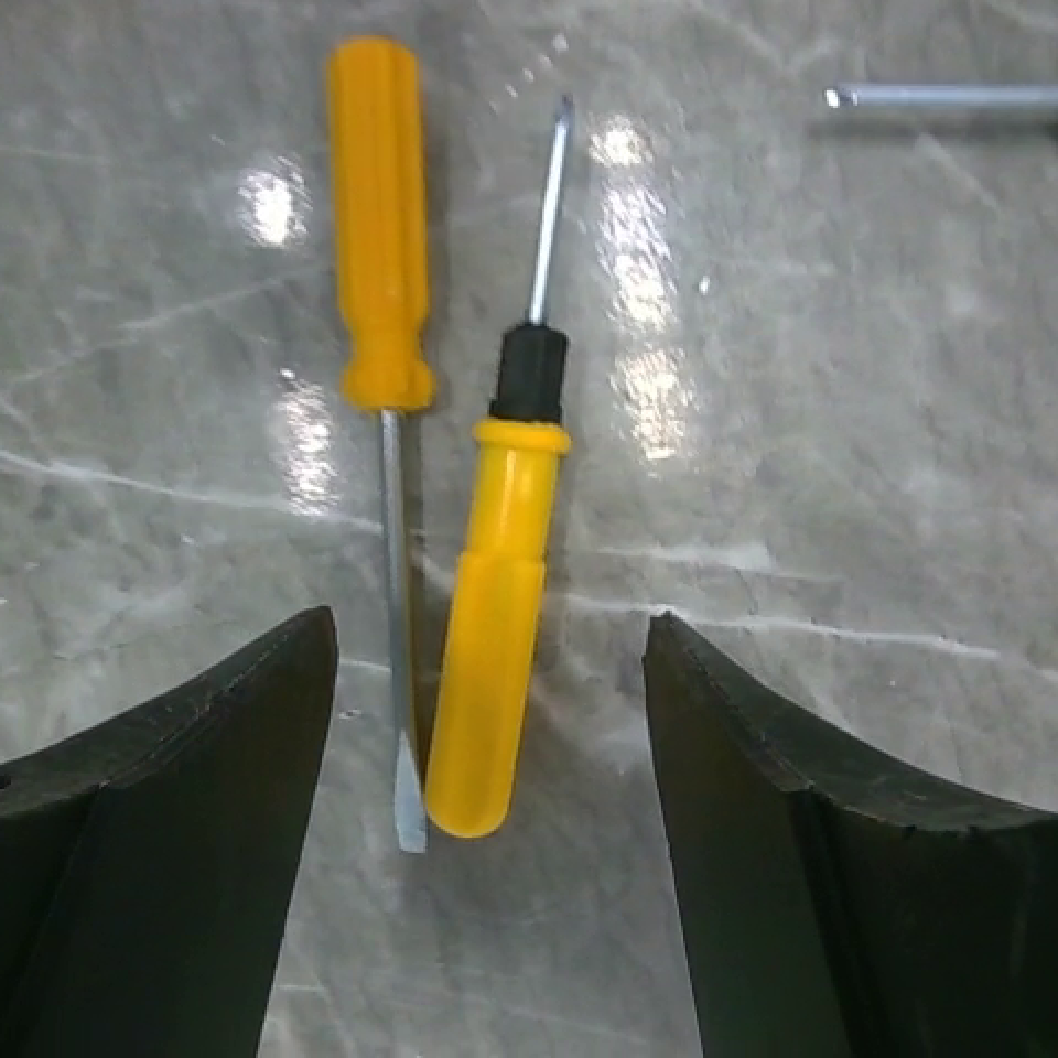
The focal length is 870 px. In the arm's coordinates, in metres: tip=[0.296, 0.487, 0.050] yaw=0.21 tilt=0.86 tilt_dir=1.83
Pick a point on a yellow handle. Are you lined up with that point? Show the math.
Yellow handle: pixel (490, 640)
Spot straight below the gripper: (491, 622)
Offset right in the image ~ -0.001 m
Offset up in the image ~ -0.003 m
Image right, in the arm's axes = (cos(yaw), sin(yaw)) = (cos(0.21), sin(0.21)) = (0.978, 0.208)
Image up, in the arm's axes = (-sin(yaw), cos(yaw)) = (-0.208, 0.978)
Move = offset right * image right + offset up * image up = -0.001 * (0.978, 0.208) + (-0.003) * (-0.208, 0.978) = (0.000, -0.003) m
New position = tip + move = (0.296, 0.487) + (0.000, -0.003) = (0.296, 0.484) m
Distance to move = sqrt(0.000**2 + (-0.003)**2) = 0.003 m
Lined up (within 0.02 m)? 0.003 < 0.02, so yes
